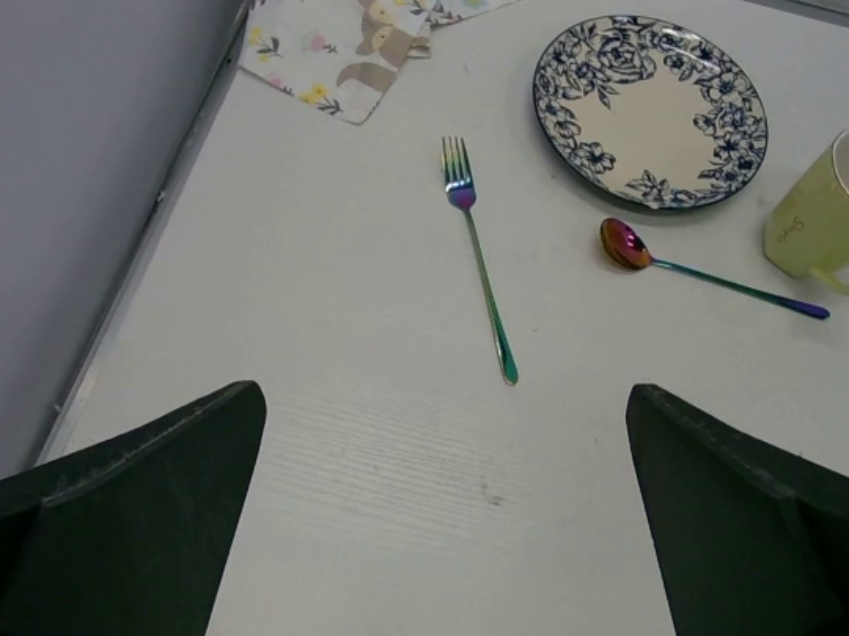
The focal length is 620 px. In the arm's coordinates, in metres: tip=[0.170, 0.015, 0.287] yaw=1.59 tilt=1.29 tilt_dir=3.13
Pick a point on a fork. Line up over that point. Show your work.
Fork: at (459, 184)
Going straight down, the gripper lands at: (408, 515)
Gap right in the picture ≈ 0.030 m
Gap up in the picture ≈ 0.262 m
Picture right, in the arm's axes = (cos(yaw), sin(yaw)) = (cos(1.59), sin(1.59)) = (-0.019, 1.000)
Picture up, in the arm's axes = (-sin(yaw), cos(yaw)) = (-1.000, -0.019)
Move = gap right × picture right + gap up × picture up = 0.030 × (-0.019, 1.000) + 0.262 × (-1.000, -0.019) = (-0.263, 0.025) m
Goal = tip + move = (0.170, 0.015) + (-0.263, 0.025) = (-0.093, 0.040) m
Length of the move = √((-0.263)² + 0.025²) = 0.264 m
Lined up before moving (within 0.02 m)? 0.264 ≥ 0.02, so no
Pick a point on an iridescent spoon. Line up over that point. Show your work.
Iridescent spoon: at (626, 250)
Going straight down, the gripper lands at: (408, 515)
Gap right in the picture ≈ 0.161 m
Gap up in the picture ≈ 0.201 m
Picture right, in the arm's axes = (cos(yaw), sin(yaw)) = (cos(1.59), sin(1.59)) = (-0.019, 1.000)
Picture up, in the arm's axes = (-sin(yaw), cos(yaw)) = (-1.000, -0.019)
Move = gap right × picture right + gap up × picture up = 0.161 × (-0.019, 1.000) + 0.201 × (-1.000, -0.019) = (-0.204, 0.157) m
Goal = tip + move = (0.170, 0.015) + (-0.204, 0.157) = (-0.034, 0.172) m
Length of the move = √((-0.204)² + 0.157²) = 0.257 m
Lined up before moving (within 0.02 m)? 0.257 ≥ 0.02, so no
